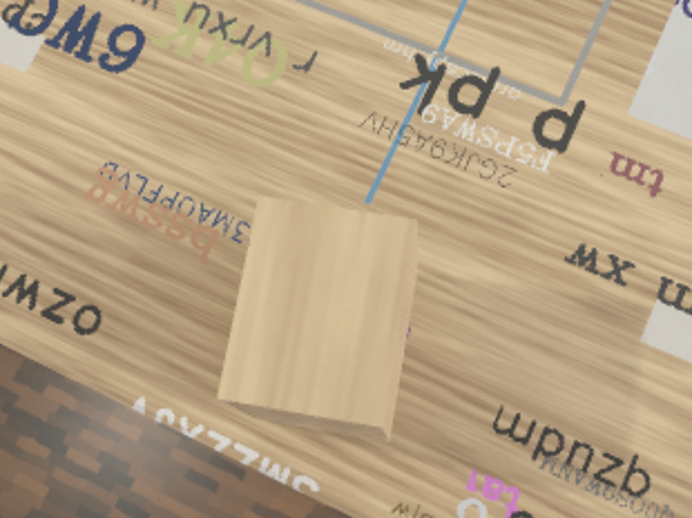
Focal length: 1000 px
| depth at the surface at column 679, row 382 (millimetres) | 293 |
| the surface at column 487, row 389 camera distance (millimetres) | 297 |
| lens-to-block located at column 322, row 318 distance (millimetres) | 246 |
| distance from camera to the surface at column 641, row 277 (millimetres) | 302 |
